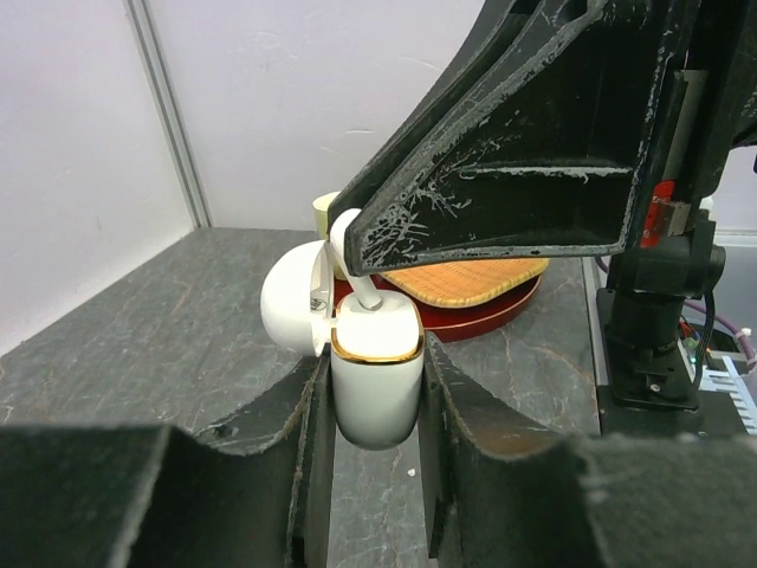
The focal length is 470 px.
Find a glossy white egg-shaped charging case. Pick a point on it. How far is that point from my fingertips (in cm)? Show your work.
Where the fingertips would meet: at (380, 343), depth ≈ 14.9 cm
Glossy white egg-shaped charging case: at (376, 343), depth ≈ 10.8 cm
Ahead = object depth - fingertip depth = 10.8 - 14.9 = -4.1 cm
Right of the fingertips ≈ 0.0 cm
Down from the fingertips ≈ -0.5 cm
Straight-line distance = √(ahead² + right² + down²) = √((-4.1)² + 0.0² + (-0.5)²) = 4.1 cm
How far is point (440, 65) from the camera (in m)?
0.689
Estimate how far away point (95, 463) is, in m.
0.032
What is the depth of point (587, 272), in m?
0.632
